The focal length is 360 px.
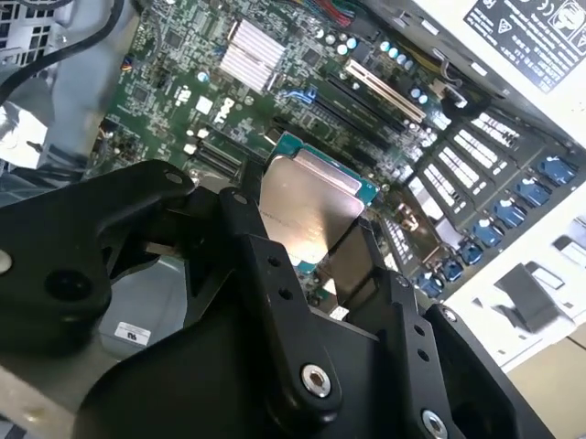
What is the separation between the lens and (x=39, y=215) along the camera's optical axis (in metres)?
0.071

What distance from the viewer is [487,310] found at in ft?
1.671

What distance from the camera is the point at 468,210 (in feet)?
0.919

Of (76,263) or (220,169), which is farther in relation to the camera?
(220,169)

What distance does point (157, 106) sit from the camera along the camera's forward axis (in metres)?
0.337

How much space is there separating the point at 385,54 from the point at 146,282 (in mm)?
328

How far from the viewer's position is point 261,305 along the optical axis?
7.3cm

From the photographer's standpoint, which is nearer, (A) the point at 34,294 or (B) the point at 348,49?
(A) the point at 34,294

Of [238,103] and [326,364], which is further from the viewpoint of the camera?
[238,103]

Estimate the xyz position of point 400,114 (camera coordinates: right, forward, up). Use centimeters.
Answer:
(10.1, 33.8, 9.8)

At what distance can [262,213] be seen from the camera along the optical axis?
14.5 centimetres

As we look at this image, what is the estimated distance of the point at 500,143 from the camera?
0.284 meters

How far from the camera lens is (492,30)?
17.3 cm

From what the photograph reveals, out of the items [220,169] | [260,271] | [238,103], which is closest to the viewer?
[260,271]

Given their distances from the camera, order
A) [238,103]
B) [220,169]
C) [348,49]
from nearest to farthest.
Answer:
[348,49] < [238,103] < [220,169]

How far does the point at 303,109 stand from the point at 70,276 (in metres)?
0.301

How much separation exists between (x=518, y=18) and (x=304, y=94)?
0.580 feet

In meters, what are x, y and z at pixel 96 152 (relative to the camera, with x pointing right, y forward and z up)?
(-0.195, 0.359, 0.067)

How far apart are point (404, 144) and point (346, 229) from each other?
0.239 metres

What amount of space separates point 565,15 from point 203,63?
257mm

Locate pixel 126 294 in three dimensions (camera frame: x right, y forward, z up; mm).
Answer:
(-168, 365, -77)

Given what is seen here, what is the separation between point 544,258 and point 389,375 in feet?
1.562

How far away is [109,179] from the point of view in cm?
9.0
